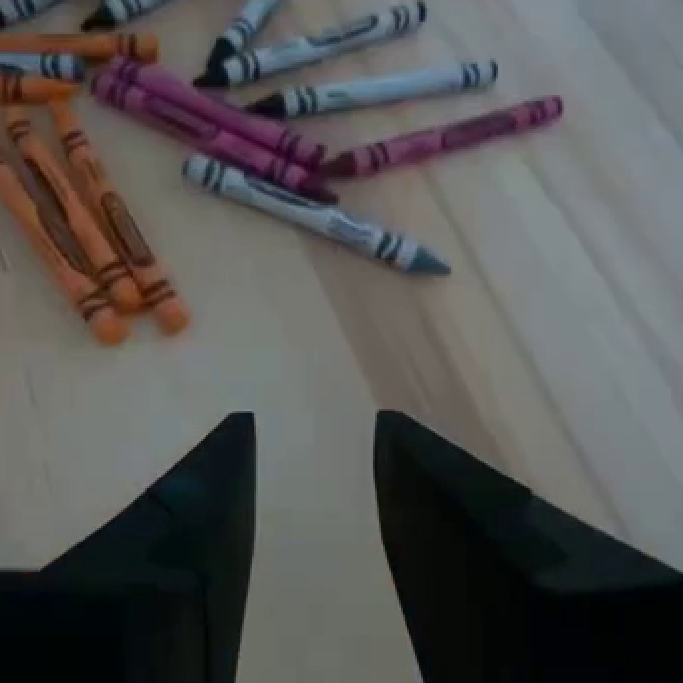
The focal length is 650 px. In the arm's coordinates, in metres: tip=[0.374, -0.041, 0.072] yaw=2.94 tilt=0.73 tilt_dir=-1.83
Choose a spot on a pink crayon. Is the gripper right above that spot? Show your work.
Pink crayon: at (118, 94)
Where the gripper would land: (273, 496)
Offset right in the image ≈ -0.051 m
Offset up in the image ≈ 0.130 m
Image right, in the arm's axes = (cos(yaw), sin(yaw)) = (cos(2.94), sin(2.94)) = (-0.980, 0.200)
Image up, in the arm's axes = (-sin(yaw), cos(yaw)) = (-0.200, -0.980)
Move = offset right × image right + offset up × image up = -0.051 × (-0.980, 0.200) + 0.130 × (-0.200, -0.980) = (0.024, -0.138) m
Target = tip + move = (0.374, -0.041) + (0.024, -0.138) = (0.398, -0.179) m
Distance to move = √(0.024² + (-0.138)²) = 0.140 m
Lined up (within 0.02 m)? 0.140 ≥ 0.02, so no
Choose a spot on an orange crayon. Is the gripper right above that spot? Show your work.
Orange crayon: at (48, 233)
Where the gripper would land: (273, 496)
Offset right in the image ≈ -0.069 m
Offset up in the image ≈ 0.078 m
Image right, in the arm's axes = (cos(yaw), sin(yaw)) = (cos(2.94), sin(2.94)) = (-0.980, 0.200)
Image up, in the arm's axes = (-sin(yaw), cos(yaw)) = (-0.200, -0.980)
Move = offset right × image right + offset up × image up = -0.069 × (-0.980, 0.200) + 0.078 × (-0.200, -0.980) = (0.052, -0.090) m
Target = tip + move = (0.374, -0.041) + (0.052, -0.090) = (0.426, -0.131) m
Distance to move = √(0.052² + (-0.090)²) = 0.104 m
Lined up (within 0.02 m)? 0.104 ≥ 0.02, so no
